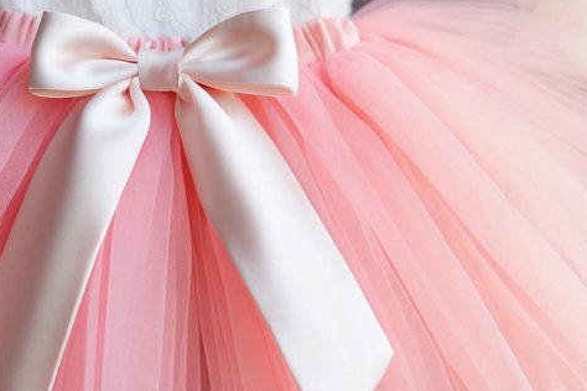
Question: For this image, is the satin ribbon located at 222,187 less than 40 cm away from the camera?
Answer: no

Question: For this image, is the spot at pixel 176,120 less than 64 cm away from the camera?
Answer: no

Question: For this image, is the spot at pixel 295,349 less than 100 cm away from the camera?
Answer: yes

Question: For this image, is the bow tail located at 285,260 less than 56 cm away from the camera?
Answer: no

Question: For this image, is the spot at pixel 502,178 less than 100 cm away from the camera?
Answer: yes

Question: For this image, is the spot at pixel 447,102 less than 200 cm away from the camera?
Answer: yes

